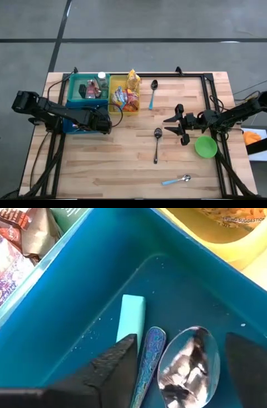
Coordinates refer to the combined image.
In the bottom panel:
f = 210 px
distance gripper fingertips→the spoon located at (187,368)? 3.8 centimetres.
